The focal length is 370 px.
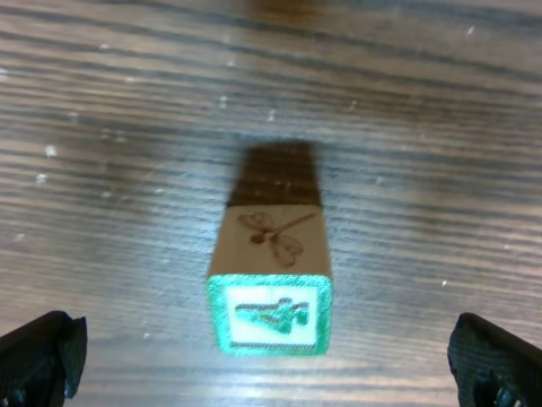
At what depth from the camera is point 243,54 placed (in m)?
0.09

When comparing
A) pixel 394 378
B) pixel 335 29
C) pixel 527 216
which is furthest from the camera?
pixel 394 378

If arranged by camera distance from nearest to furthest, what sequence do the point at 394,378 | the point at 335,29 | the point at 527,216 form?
1. the point at 335,29
2. the point at 527,216
3. the point at 394,378

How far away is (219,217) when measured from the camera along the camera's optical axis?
0.373 feet

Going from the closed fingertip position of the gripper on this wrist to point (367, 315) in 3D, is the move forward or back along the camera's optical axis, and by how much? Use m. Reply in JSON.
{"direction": "forward", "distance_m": 0.039}

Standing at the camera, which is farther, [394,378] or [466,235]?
[394,378]

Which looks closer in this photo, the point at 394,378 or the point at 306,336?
the point at 306,336

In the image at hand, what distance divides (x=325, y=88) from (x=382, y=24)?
0.02 meters

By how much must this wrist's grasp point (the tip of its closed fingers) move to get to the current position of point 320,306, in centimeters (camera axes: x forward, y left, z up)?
(-0.5, -1.7, 0.9)

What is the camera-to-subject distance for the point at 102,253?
12.4 cm

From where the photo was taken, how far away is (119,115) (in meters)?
0.10

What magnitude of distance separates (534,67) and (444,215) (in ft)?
0.14

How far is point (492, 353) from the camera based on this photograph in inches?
3.08

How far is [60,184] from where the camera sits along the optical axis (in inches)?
4.32

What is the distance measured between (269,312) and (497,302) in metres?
0.09

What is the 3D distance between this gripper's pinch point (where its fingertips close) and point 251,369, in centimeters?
6.8

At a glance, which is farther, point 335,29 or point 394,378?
point 394,378

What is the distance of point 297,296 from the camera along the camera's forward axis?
0.290ft

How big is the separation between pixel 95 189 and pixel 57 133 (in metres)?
0.02

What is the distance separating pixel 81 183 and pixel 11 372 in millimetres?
57

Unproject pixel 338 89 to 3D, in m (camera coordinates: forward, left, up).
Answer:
(0.093, -0.017, 0.028)

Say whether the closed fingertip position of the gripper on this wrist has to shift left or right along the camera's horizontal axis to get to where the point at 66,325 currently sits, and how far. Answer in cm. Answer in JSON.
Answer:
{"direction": "left", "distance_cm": 4.5}

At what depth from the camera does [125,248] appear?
12.2cm

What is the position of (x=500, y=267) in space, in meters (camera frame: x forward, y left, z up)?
(0.119, -0.073, -0.020)

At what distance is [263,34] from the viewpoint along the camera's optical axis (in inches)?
3.40

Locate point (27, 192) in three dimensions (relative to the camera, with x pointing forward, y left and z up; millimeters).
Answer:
(112, 77, 3)
